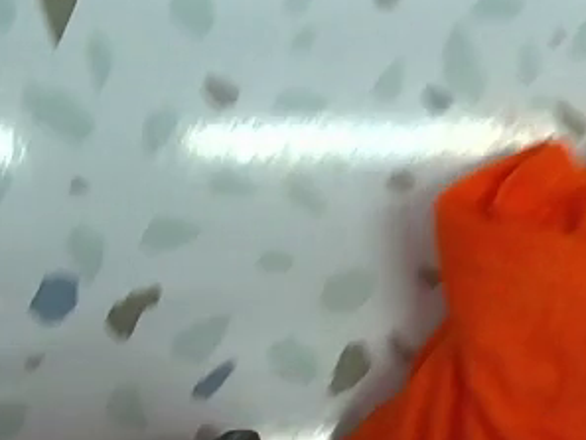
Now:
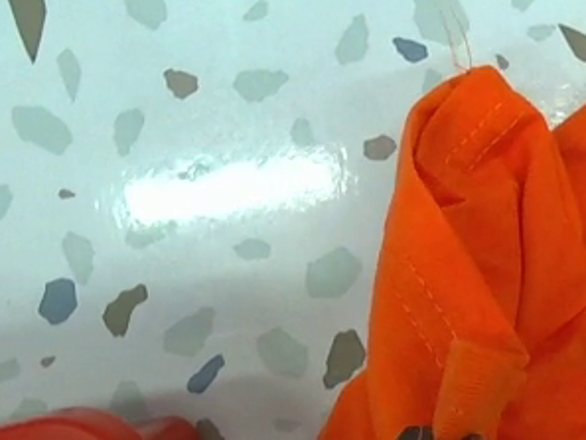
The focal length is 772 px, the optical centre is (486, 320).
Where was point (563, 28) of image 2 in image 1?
[558, 105]
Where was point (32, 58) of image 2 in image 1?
[56, 39]
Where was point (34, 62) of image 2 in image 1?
[58, 43]
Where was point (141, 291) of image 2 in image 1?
[153, 293]
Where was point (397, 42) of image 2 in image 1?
[429, 88]
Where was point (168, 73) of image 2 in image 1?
[209, 81]
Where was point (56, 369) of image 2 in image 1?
[42, 372]
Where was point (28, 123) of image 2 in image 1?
[42, 105]
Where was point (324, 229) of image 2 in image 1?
[345, 249]
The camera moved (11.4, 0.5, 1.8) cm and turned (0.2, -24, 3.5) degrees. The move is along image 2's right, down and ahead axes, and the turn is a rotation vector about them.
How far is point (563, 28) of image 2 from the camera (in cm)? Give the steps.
Same point in image 1: (558, 105)
Lens distortion: small
Without the rotation = (558, 105) rotated by (-0.2, 24, -3.5) degrees = (903, 63)
Shift in x = 903 − 563 = 340 px
Pixels from centre = 903 − 486 = 417 px
Depth = (focal length × move right − pixels from centre × move ahead) / shift = (772 × 11.4 − 417 × 1.8) / 340 = (8800.8 − 750.6) / 340 = 8050.2 / 340 = 23.7 cm
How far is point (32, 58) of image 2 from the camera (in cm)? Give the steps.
Same point in image 1: (56, 39)
Lens distortion: too large to triangulate
Depth by eye ≈ 24.1 cm
